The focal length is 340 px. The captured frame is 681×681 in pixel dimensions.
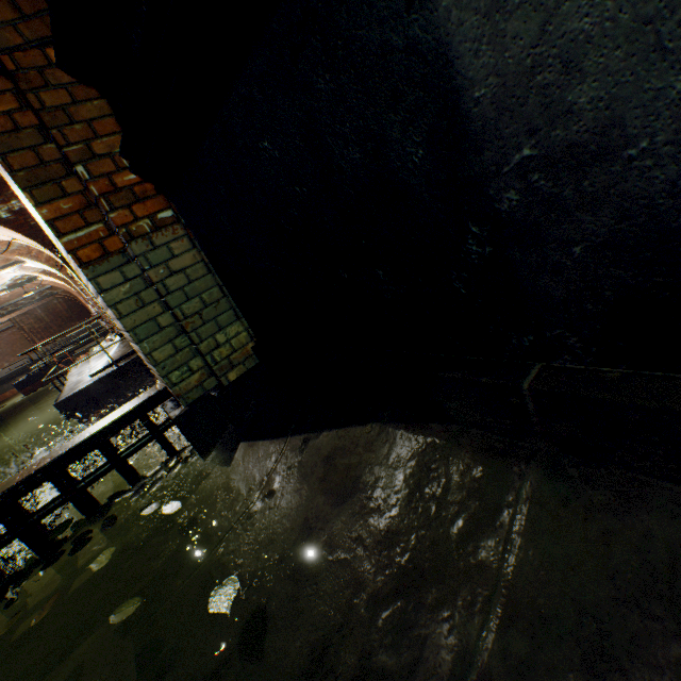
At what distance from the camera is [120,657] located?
160 cm

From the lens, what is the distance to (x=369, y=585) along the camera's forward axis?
1133 mm

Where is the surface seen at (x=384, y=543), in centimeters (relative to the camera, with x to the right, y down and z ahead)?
(15, 71, 118)

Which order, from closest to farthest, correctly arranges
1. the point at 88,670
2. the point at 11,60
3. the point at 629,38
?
the point at 629,38, the point at 88,670, the point at 11,60

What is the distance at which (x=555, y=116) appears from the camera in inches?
25.6

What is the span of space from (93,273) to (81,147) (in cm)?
71

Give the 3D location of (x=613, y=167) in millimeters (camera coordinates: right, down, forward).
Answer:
(508, -322, 634)

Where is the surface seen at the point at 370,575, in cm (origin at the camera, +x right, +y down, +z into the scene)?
(10, 79, 115)

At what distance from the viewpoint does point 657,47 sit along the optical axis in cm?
52

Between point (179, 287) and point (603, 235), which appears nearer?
point (603, 235)

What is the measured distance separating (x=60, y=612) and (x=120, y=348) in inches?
373

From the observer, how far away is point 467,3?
25.5 inches

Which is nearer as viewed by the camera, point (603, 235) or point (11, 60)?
point (603, 235)

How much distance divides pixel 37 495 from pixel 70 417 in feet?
53.2

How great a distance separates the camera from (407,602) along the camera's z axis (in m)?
1.03

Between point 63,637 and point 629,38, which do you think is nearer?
point 629,38

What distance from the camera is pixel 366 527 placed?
4.17 ft

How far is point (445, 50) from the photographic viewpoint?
2.35ft

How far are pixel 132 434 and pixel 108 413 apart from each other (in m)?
5.98

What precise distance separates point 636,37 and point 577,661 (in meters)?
1.18

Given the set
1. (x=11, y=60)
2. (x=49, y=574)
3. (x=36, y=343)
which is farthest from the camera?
(x=36, y=343)

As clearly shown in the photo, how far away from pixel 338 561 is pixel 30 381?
3479 centimetres

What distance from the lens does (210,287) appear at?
7.78 feet
